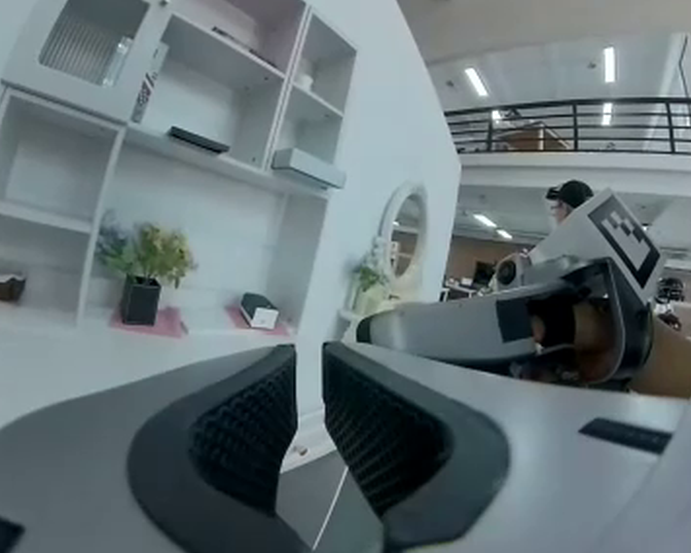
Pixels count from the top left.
depth of the potted plant located at (143, 267)
Tell me briefly. If it isn't there, say "N/A". -> Roughly 77 centimetres.
Say the depth of point (475, 133). Tell me briefly. -> About 438 centimetres from the camera.
Is there a shelf in this image? Answer yes or no. -> yes
